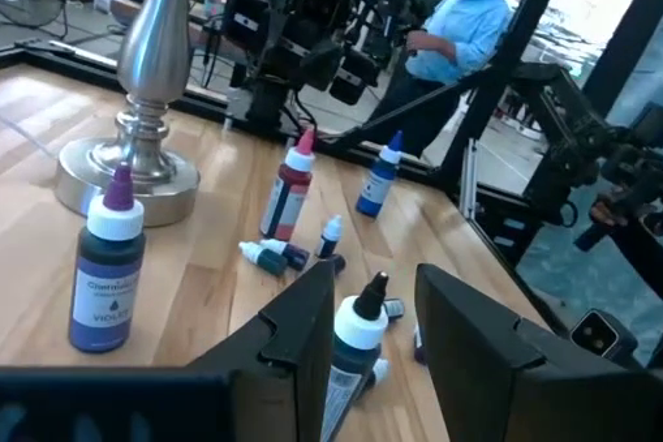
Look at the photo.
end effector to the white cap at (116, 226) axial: 11.4 cm
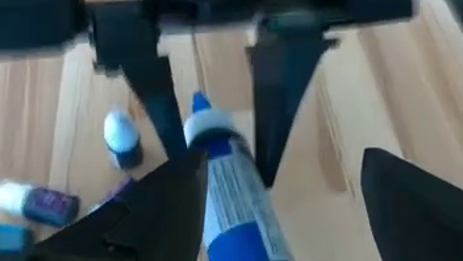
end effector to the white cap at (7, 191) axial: 10.0 cm
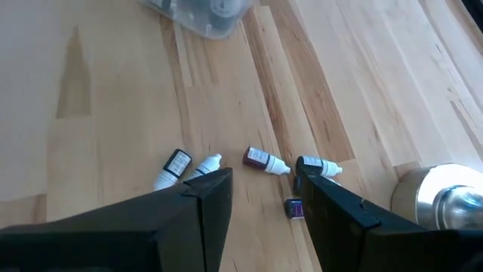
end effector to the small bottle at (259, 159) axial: 12.4 cm
